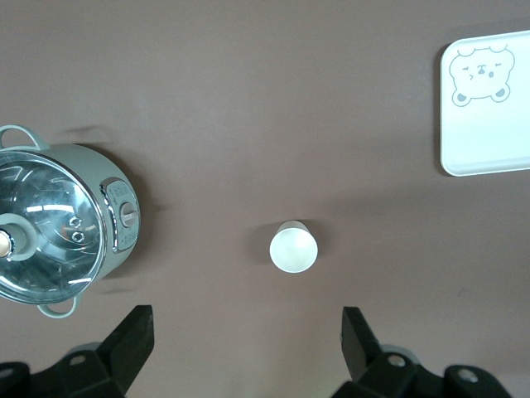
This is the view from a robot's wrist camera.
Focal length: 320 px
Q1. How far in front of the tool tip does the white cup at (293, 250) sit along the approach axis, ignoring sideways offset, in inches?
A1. 13.7

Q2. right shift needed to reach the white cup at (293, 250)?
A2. Yes

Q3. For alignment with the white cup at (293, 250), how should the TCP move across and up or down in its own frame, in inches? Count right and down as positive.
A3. (2.0, 1.8)

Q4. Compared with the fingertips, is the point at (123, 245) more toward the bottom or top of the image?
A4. Top

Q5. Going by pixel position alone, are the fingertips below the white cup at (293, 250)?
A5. Yes

